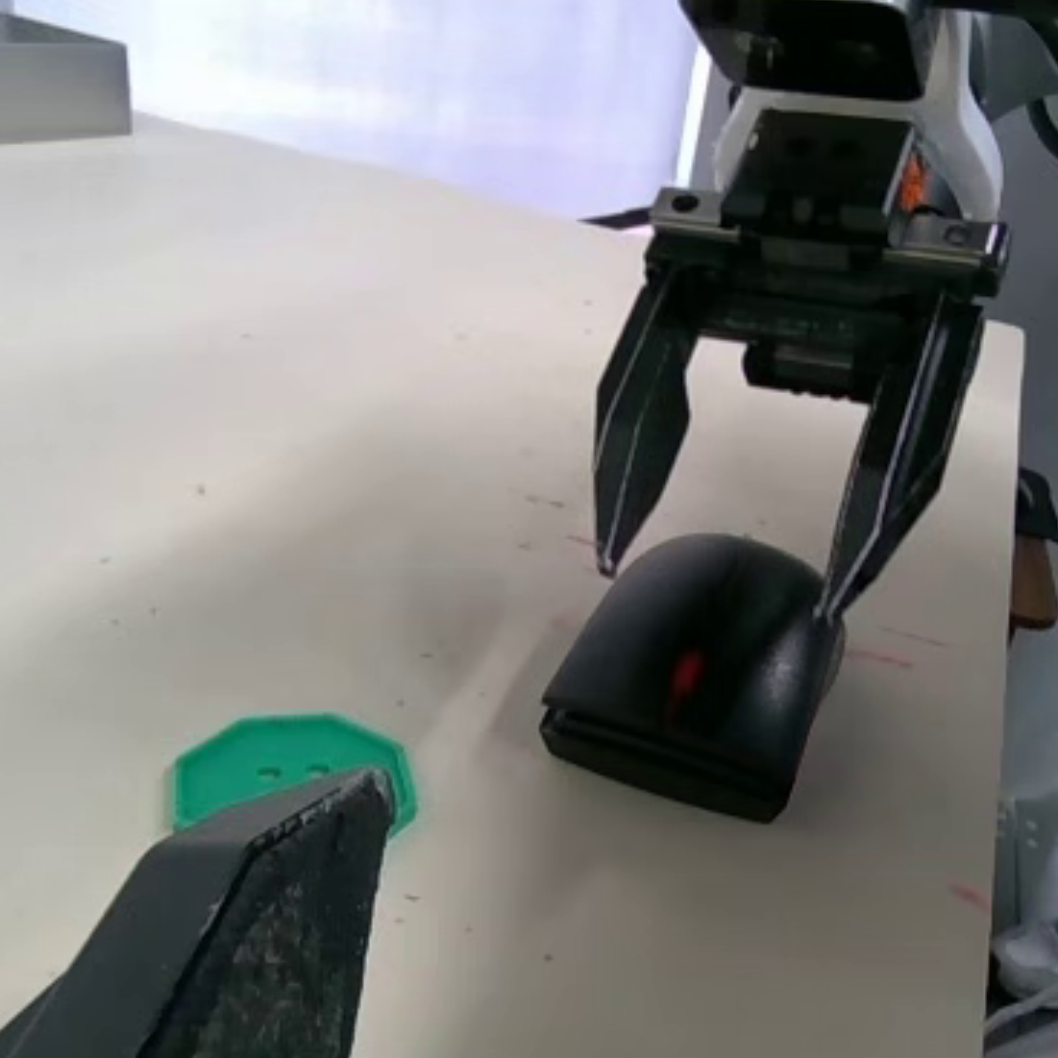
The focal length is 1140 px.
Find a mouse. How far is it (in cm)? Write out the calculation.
Pixel: (699, 673)
Edge pixels: (587, 623), (817, 709)
Size in pixels = sqrt((817 - 587)^2 + (709 - 623)^2) = 246 px
Actual size: about 5.7 cm
Distance from the camera = focal length * actual size / size in pixels = 1140 * 5.7 / 246 = 26.4 cm
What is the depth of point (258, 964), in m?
0.07
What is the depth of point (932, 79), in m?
0.22
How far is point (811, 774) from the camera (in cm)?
26.9
